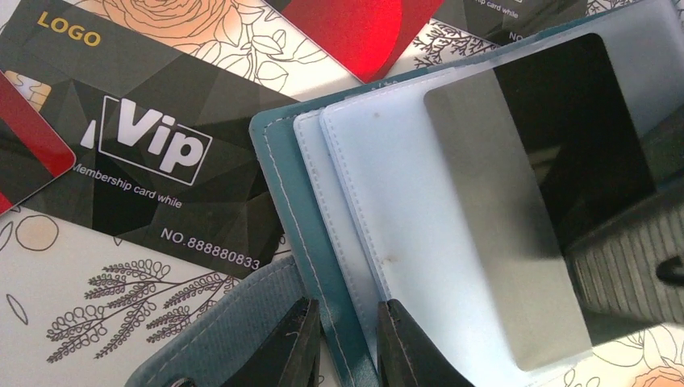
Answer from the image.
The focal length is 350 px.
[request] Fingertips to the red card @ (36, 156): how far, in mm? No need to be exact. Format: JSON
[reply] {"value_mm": 91}
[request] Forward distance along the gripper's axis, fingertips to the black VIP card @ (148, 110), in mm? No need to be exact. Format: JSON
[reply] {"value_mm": 23}
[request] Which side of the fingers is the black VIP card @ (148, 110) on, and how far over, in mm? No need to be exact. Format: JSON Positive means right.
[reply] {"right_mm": -56}
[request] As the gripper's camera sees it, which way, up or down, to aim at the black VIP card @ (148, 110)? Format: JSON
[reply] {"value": "up"}
